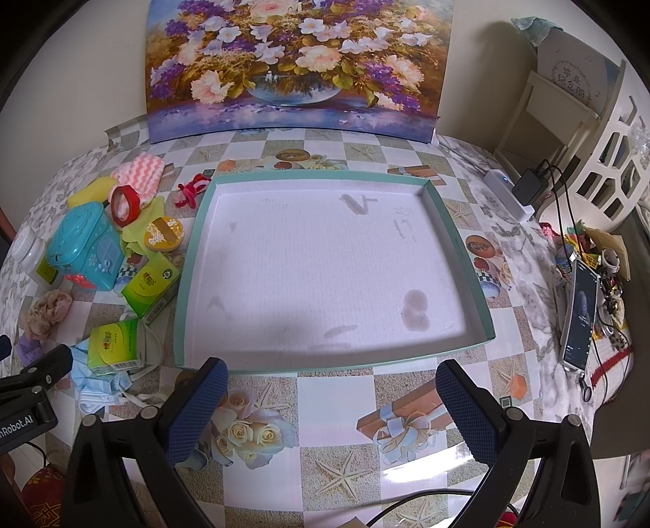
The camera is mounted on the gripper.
Prompt: Seen from the camera, which is farther off, the spot at pixel (255, 228) or the spot at pixel (498, 183)?
Response: spot at pixel (498, 183)

Prompt: Using depth, how far is the spot at pixel (255, 228) from the spot at pixel (375, 266)? (Unit: millimetres)
Response: 141

Prompt: camera to the spot at pixel (375, 266) distance pls
(Unit: millimetres)
Response: 259

Prompt: Is the spot at pixel (233, 230) in excess of 600 mm from the lens?
Response: No.

Prompt: What's the range from the camera to the spot at pixel (269, 345)? (Unit: millimetres)
Response: 209

Prompt: i need the depth for the spot at pixel (356, 241)
(Unit: millimetres)
Response: 272

Prompt: Quick check: how far is the spot at pixel (269, 345) from the spot at pixel (156, 260)? (Unit: millimetres)
Response: 150

